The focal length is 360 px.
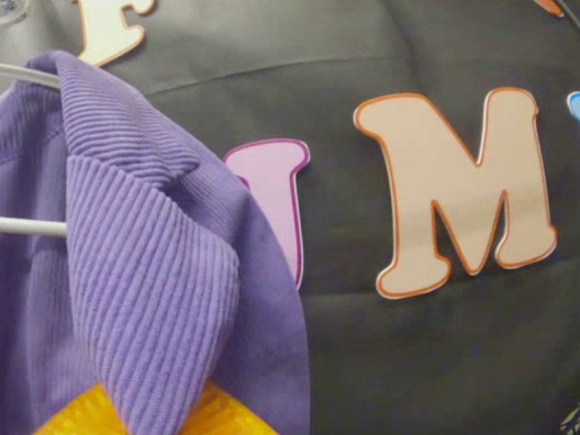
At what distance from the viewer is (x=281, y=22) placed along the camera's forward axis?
1.690 feet

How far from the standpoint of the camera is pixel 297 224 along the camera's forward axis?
1.614 feet

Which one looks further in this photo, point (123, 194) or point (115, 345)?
point (123, 194)

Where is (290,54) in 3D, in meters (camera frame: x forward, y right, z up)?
(0.504, 0.022, 0.283)

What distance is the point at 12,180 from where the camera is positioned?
12.9 centimetres

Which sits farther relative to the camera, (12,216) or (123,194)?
(12,216)

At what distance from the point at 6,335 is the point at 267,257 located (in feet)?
0.448

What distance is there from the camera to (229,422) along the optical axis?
0.092 m

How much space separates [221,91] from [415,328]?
19.34 inches

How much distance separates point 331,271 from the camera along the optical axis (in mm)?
486

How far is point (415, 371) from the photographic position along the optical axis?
466mm

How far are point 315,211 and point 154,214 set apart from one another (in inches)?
15.34

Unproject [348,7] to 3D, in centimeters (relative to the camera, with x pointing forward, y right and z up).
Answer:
(51.5, 14.5, 39.8)

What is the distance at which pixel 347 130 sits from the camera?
0.489m

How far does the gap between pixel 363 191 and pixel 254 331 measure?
364 mm

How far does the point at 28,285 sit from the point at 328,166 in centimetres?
41.9

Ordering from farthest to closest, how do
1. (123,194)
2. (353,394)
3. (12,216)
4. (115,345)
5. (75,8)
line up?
(75,8)
(353,394)
(12,216)
(123,194)
(115,345)

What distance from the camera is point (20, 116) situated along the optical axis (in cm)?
13.5

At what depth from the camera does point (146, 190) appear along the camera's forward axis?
11.2 centimetres

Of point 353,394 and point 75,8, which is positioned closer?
point 353,394

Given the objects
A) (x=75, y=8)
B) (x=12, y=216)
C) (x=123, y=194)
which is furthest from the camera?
(x=75, y=8)

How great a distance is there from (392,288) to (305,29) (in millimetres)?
459

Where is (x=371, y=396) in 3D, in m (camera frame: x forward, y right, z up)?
(0.465, 0.151, -0.290)
